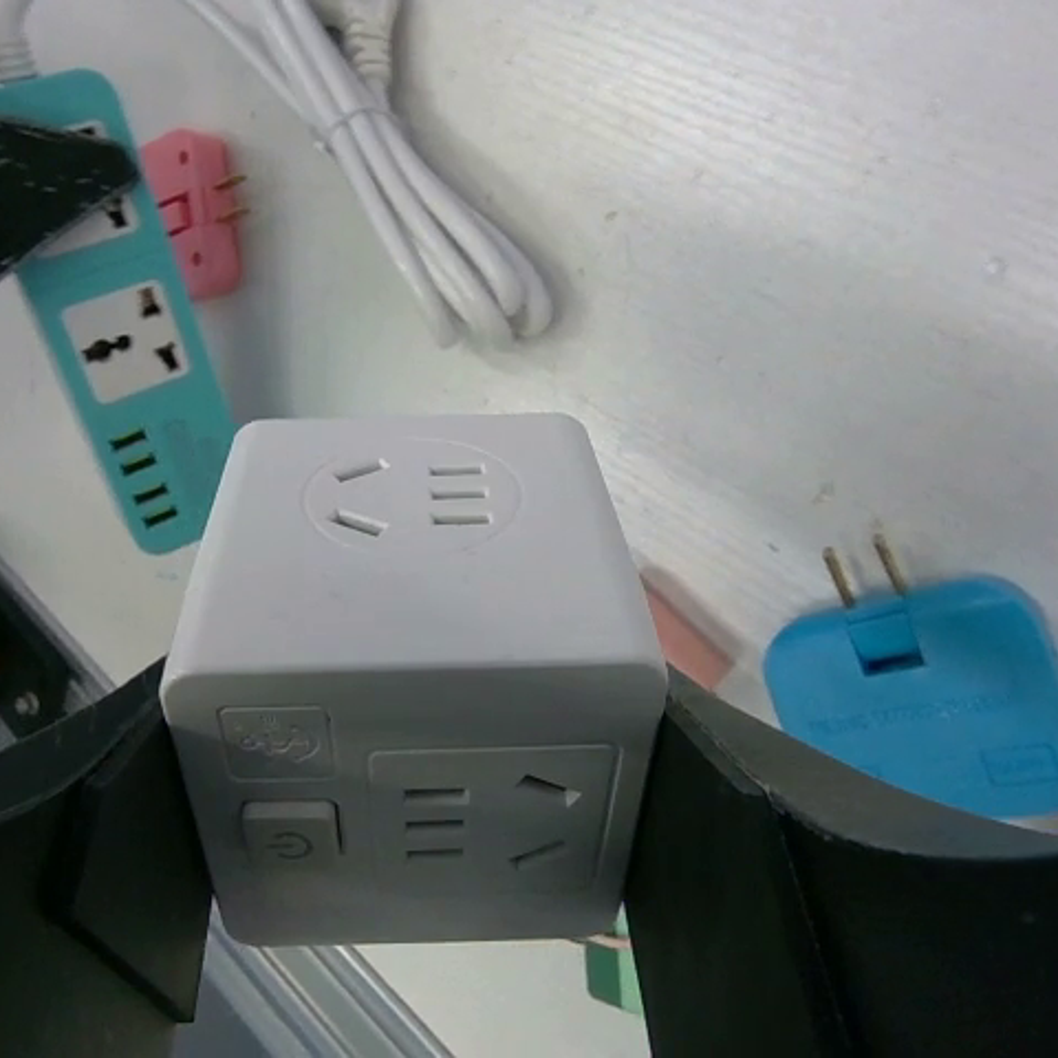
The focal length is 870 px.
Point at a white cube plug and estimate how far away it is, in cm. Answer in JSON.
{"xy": [413, 693], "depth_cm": 9.9}
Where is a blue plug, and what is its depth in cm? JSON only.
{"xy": [931, 684], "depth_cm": 20.8}
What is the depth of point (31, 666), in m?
0.488
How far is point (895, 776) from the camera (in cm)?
21.6
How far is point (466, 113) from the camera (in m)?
0.279
